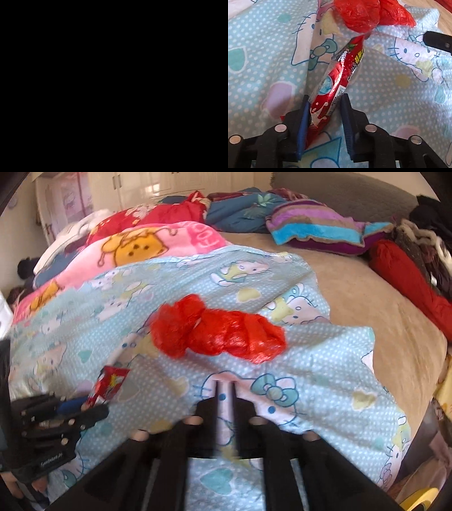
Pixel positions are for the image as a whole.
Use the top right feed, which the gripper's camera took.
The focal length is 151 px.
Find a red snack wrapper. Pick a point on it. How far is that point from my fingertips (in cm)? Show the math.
Where the fingertips would meet: pixel (323, 104), depth ≈ 13.1 cm
Red snack wrapper: pixel (336, 85), depth ≈ 11.4 cm
Ahead = object depth − fingertip depth = 11.4 − 13.1 = -1.7 cm
Right of the fingertips ≈ 1.0 cm
Down from the fingertips ≈ -1.9 cm
Straight-line distance = √(ahead² + right² + down²) = √((-1.7)² + 1.0² + (-1.9)²) = 2.7 cm
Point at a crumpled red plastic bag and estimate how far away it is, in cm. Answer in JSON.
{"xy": [369, 8], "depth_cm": 17.1}
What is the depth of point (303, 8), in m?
0.173
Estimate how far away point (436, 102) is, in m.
0.147
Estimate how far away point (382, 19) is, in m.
0.185
